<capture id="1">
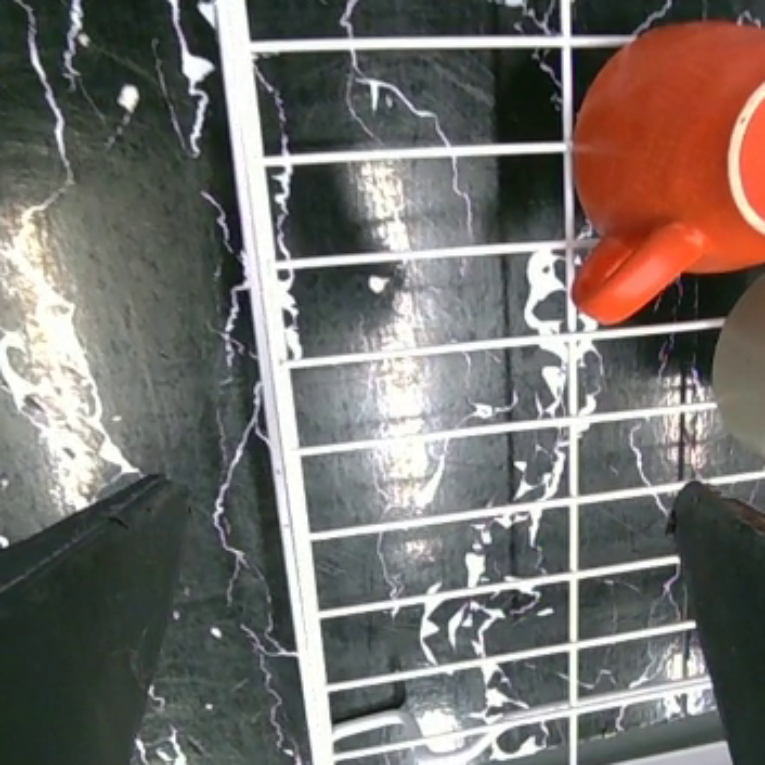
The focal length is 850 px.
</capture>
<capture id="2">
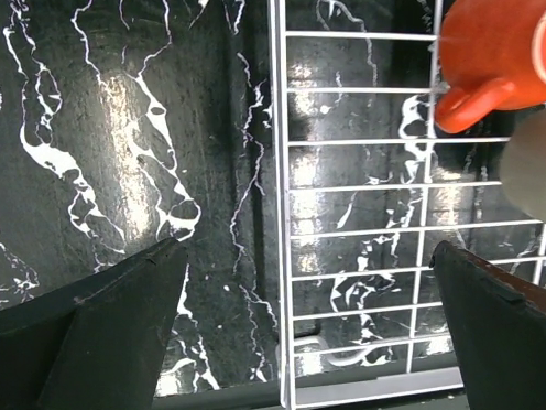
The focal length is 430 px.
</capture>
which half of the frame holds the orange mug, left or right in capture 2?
Right.

